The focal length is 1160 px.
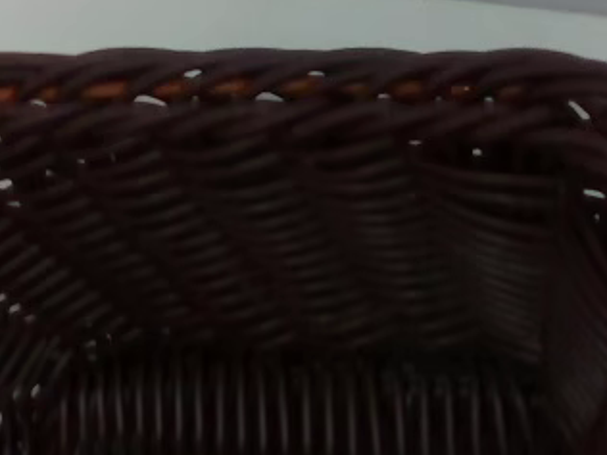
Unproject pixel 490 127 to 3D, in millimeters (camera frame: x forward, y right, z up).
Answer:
(194, 31, 16)

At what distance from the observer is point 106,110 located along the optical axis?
216 millimetres

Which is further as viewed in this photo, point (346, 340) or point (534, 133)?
point (346, 340)

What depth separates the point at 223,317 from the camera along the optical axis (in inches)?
11.16

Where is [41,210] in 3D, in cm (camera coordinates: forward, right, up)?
(25.0, -5.6, 0.4)

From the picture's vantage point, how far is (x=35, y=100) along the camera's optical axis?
221mm

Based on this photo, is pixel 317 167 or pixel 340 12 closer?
pixel 317 167

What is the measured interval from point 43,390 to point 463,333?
115mm

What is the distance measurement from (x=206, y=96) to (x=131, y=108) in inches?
0.58

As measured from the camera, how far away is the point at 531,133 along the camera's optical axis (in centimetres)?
19.2

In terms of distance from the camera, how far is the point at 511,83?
19.3cm

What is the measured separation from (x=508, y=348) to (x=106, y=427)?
0.11 metres

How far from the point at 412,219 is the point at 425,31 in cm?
9.2

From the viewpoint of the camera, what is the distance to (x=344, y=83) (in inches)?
7.96

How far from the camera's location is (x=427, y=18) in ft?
1.00

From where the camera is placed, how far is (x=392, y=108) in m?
0.20

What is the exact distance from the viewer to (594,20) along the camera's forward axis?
0.29 m

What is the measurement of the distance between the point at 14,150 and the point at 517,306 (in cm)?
10.7

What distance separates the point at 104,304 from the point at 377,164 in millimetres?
104

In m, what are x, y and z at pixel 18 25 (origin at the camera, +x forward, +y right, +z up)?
(0.362, -0.087, 0.062)
